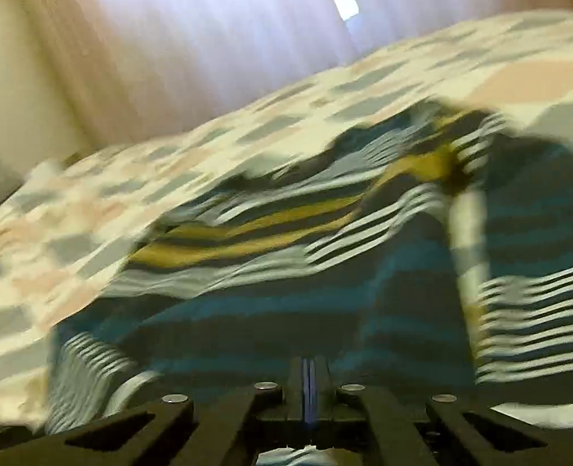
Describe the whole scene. A dark striped garment with yellow, grey, white and blue bands lies on a surface covered in a pale patterned fabric. Dark gripper parts with metal screws show along the bottom edge. A plain, pale purplish-grey area is visible behind the fabric.
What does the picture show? A striped piece of clothing lies on a light patterned cover in front of a dark gripper.
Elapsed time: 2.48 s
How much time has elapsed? 2.48 s
I'd like the distance from the camera to the surface at (87, 211). Answer in feet. Return JSON. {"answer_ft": 3.3}
The surface at (42, 78) or the surface at (383, 55): which one is nearer the camera? Return JSON. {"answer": "surface at (383, 55)"}
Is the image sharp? No, the picture is soft and somewhat blurry, especially toward the background.
Am I right that the sweater at (335, 296) is closer to the camera than the surface at (202, 138), or not? Return JSON. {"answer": true}
Between the surface at (277, 32) and the surface at (179, 130), which is at greater depth? Return JSON. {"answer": "surface at (179, 130)"}
